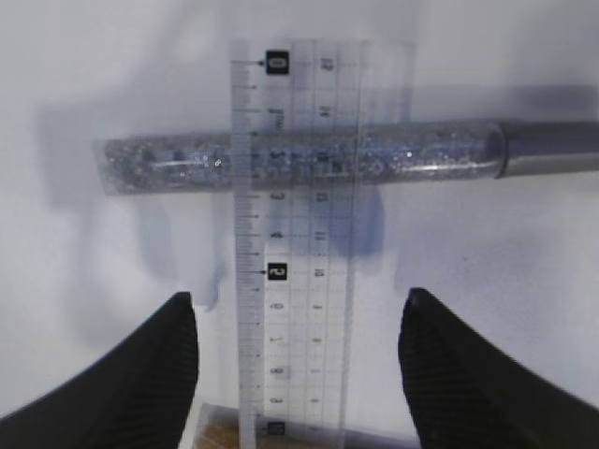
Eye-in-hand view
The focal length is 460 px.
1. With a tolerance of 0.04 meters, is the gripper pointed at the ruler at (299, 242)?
Yes
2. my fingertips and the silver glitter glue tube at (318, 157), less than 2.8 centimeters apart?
No
